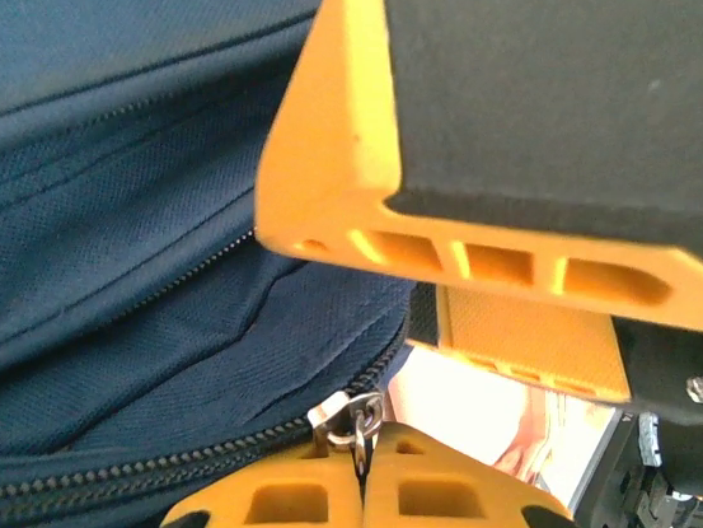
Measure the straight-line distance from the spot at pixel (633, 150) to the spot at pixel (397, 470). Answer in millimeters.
55 mm
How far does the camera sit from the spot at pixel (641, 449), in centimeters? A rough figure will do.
31 cm
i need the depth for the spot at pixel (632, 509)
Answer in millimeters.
306 mm
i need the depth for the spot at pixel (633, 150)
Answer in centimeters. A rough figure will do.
4 cm
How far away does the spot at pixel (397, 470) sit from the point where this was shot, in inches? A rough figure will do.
3 in
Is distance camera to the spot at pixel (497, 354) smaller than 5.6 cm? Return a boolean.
false
